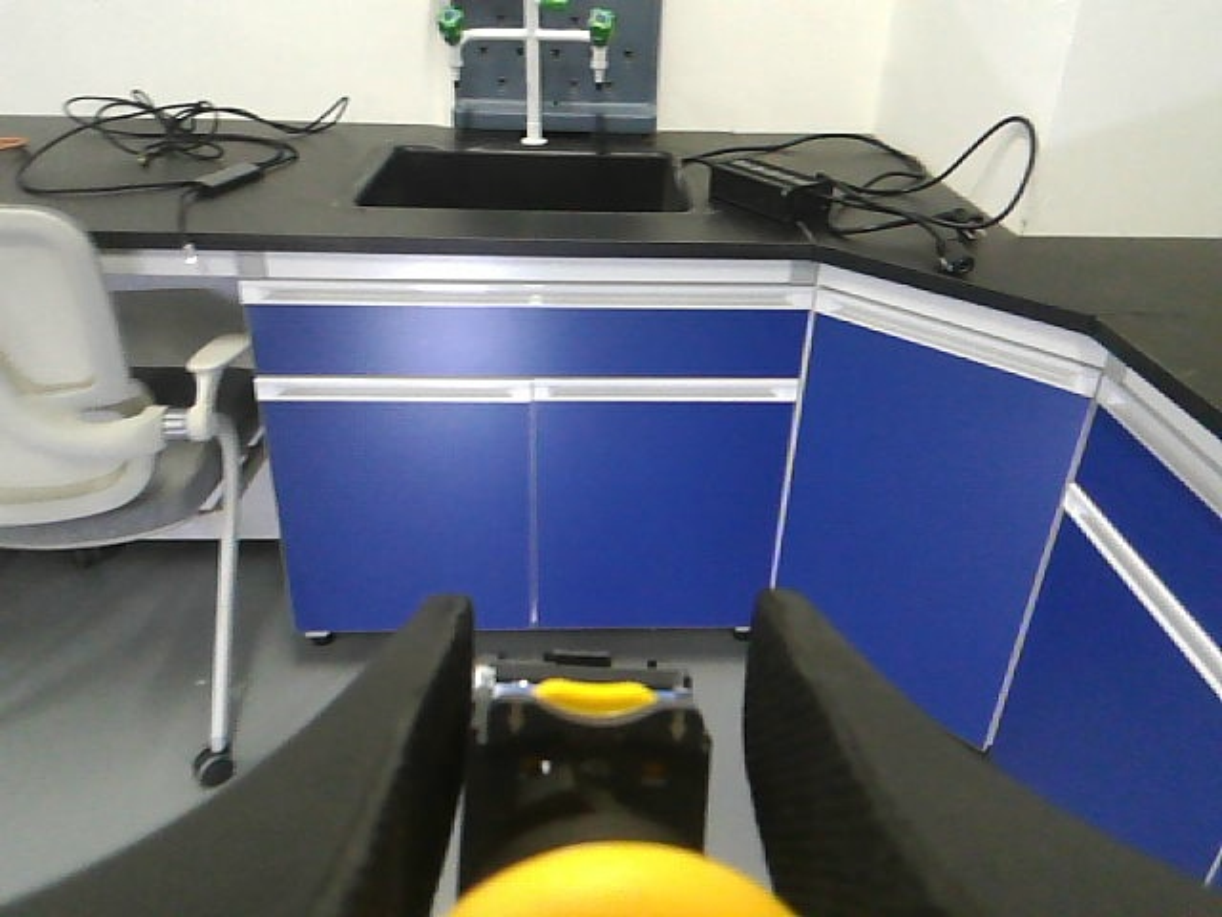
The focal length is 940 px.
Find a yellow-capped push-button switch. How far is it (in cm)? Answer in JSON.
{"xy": [583, 698], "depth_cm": 10.4}
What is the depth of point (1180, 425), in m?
0.953
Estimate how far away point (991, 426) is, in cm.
122.0
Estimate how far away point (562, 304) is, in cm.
133.9
